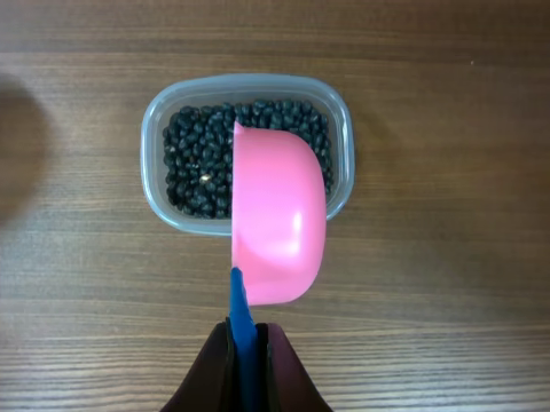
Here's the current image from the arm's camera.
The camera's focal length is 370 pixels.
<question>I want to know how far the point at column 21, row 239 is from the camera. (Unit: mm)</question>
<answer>333 millimetres</answer>
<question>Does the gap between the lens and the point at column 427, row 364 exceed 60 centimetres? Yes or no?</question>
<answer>No</answer>
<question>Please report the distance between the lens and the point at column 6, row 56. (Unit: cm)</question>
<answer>33.5 centimetres</answer>
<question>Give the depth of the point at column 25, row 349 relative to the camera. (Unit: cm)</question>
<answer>33.1 centimetres</answer>
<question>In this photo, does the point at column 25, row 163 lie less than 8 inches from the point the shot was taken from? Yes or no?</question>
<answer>No</answer>
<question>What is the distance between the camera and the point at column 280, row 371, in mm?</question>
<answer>68 millimetres</answer>
